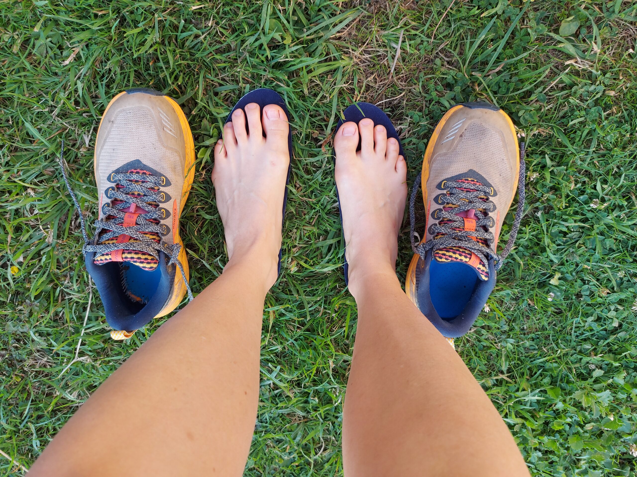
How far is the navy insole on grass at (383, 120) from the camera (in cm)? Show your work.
Edges: (336, 127), (347, 284)
True span across the view ~ 18.8 cm
Apparent span = sqrt((347 - 336)**2 + (284 - 127)**2) = 157 px
Focal length ~ 470 px
Depth = focal length * true span / apparent span = 470 * 18.8 / 157 = 56.3 cm
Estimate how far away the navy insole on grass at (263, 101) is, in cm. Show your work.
Edges: (227, 116), (280, 267)
True span across the view ~ 18.7 cm
Apparent span = sqrt((280 - 227)**2 + (267 - 116)**2) = 160 px
Depth = focal length * true span / apparent span = 470 * 18.7 / 160 = 54.9 cm
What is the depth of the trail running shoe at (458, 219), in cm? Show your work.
Edges: (481, 102), (453, 336)
True span across the view ~ 27.5 cm
Apparent span = sqrt((481 - 453)**2 + (336 - 102)**2) = 236 px
Depth = focal length * true span / apparent span = 470 * 27.5 / 236 = 54.8 cm
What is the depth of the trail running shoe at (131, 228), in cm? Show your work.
Edges: (136, 88), (130, 337)
True span across the view ~ 28.4 cm
Apparent span = sqrt((136 - 130)**2 + (337 - 88)**2) = 249 px
Depth = focal length * true span / apparent span = 470 * 28.4 / 249 = 53.6 cm
